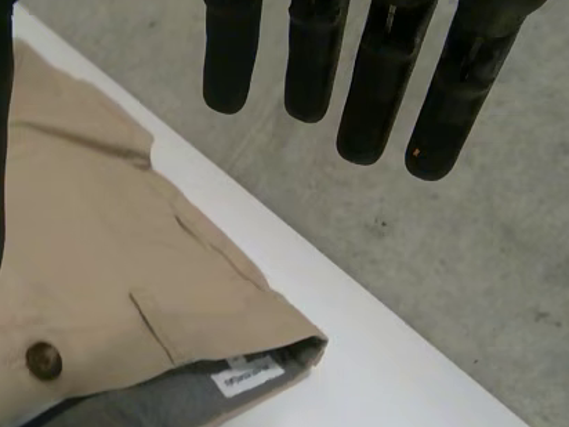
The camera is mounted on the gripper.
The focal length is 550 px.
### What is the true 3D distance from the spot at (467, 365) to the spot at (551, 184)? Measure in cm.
22.6 cm

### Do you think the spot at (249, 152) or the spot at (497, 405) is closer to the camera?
The spot at (497, 405)

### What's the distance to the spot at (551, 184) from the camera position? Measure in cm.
62.5 cm

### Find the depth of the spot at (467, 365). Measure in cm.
66.3 cm

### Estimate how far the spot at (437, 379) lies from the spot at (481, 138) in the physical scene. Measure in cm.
27.1 cm

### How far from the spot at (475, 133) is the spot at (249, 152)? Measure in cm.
27.6 cm

